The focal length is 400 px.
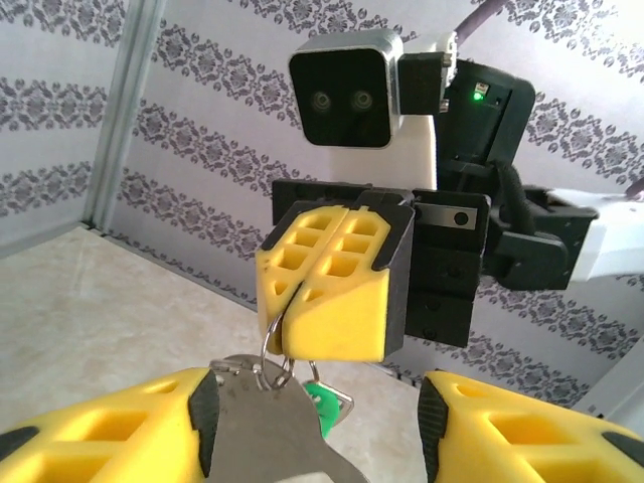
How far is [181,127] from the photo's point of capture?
2.296 feet

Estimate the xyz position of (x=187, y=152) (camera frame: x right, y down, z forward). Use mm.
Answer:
(-230, -167, 712)

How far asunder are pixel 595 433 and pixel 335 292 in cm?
7.3

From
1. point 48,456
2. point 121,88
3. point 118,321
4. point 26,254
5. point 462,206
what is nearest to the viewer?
point 48,456

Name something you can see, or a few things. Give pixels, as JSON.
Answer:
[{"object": "key", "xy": [324, 406]}, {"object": "keyring", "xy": [269, 352]}]

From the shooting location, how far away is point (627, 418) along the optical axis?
380 millimetres

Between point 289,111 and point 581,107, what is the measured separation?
45.1 cm

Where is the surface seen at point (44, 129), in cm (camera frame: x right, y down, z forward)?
(-39.7, -16.9, 57.4)

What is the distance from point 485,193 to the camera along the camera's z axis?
0.833ft

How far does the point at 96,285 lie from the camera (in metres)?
0.58

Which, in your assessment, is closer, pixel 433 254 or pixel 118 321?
pixel 433 254

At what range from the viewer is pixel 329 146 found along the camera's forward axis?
0.19 m

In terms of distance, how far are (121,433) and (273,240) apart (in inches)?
3.45

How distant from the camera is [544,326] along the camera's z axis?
2.323ft

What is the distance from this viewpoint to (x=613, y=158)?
0.61 m

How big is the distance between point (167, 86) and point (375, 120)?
2.062 feet

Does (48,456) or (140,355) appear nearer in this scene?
(48,456)

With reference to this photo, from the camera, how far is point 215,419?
93 mm
